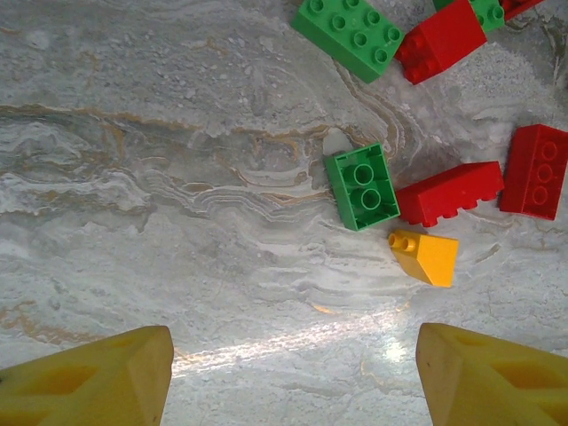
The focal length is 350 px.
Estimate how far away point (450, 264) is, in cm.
22.2
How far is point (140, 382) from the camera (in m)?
0.08
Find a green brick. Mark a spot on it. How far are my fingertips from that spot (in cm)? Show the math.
Where the fingertips would meet: pixel (293, 344), depth ≈ 9.3 cm
Green brick: pixel (358, 173), depth ≈ 22.4 cm
Forward = object depth - fingertip depth = 22.4 - 9.3 = 13.1 cm
Right of the fingertips ≈ 4.4 cm
Down from the fingertips ≈ -6.1 cm
Straight-line distance = √(forward² + right² + down²) = √(13.1² + 4.4² + (-6.1)²) = 15.1 cm
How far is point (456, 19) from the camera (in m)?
0.21
